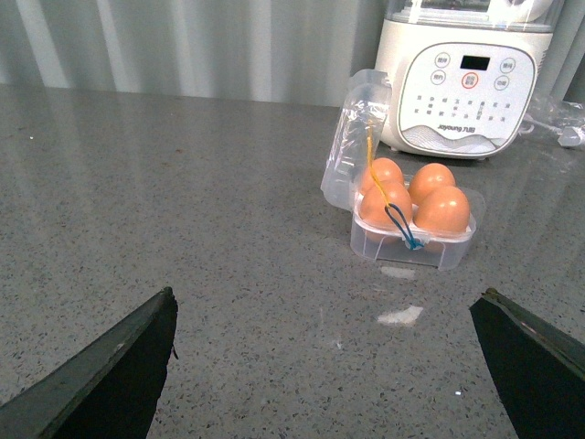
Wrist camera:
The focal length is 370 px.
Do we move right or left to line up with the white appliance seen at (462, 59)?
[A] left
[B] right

B

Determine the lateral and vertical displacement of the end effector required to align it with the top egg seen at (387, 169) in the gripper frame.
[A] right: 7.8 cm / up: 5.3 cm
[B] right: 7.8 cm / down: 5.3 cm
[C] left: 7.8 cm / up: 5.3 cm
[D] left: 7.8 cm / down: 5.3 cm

B

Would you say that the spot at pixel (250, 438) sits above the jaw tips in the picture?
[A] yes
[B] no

B

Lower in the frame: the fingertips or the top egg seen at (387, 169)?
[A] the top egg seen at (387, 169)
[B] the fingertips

B

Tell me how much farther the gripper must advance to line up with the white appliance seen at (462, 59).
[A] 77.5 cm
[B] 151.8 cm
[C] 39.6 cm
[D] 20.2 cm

C

